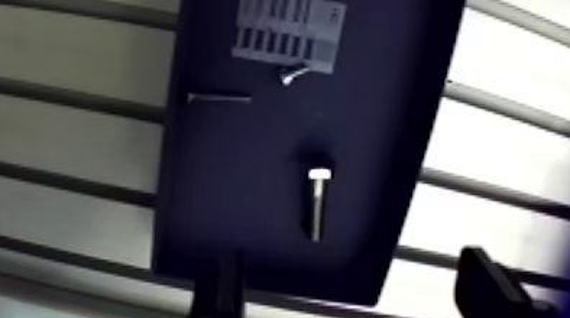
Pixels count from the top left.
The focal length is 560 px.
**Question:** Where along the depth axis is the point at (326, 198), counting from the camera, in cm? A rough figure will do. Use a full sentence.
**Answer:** From the lens, the point at (326, 198) is about 30 centimeters away.

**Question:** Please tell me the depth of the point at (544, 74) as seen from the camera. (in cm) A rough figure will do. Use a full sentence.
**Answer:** The distance between the lens and the point at (544, 74) is 28 centimeters.

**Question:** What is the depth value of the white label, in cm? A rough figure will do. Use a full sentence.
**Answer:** The z-distance from the camera to the white label is 26 centimeters.

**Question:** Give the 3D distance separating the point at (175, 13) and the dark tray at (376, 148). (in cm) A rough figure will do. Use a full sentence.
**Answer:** The direct distance between the point at (175, 13) and the dark tray at (376, 148) works out to 12 centimeters.

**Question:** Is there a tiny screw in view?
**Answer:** Yes

